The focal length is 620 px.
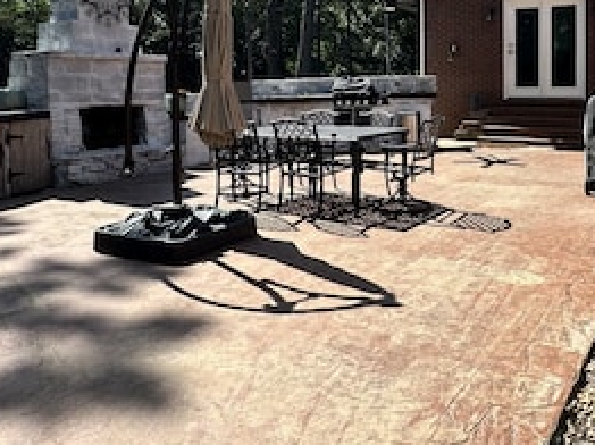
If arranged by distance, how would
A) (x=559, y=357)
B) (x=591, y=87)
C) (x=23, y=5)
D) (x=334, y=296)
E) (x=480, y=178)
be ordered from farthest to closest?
(x=23, y=5)
(x=591, y=87)
(x=480, y=178)
(x=334, y=296)
(x=559, y=357)

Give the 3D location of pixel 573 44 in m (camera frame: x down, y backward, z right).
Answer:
(-3.78, -12.19, 5.92)

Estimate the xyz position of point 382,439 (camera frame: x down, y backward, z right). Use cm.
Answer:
(84, -272, 37)

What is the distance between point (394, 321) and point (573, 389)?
119 centimetres

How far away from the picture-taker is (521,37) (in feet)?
42.2

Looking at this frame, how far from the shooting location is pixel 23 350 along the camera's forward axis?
3.87m

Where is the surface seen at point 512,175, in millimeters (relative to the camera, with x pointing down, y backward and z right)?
(-709, -8867, 3185)

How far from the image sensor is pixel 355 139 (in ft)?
21.1

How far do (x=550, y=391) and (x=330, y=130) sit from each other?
15.4 ft

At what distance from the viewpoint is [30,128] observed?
869 cm

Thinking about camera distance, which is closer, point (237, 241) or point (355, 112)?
point (237, 241)

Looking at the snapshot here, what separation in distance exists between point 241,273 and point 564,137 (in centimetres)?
914

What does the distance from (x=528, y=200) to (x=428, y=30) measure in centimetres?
845

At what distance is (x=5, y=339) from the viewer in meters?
4.04

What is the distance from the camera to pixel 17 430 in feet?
9.94

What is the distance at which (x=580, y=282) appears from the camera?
14.3ft

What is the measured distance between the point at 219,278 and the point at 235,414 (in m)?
2.01

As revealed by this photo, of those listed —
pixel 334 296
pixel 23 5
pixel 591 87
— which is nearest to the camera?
pixel 334 296

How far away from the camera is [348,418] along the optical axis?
290cm

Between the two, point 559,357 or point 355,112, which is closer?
point 559,357

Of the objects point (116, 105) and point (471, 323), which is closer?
point (471, 323)

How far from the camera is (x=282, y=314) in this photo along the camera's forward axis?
416 cm

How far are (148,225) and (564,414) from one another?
3.82m
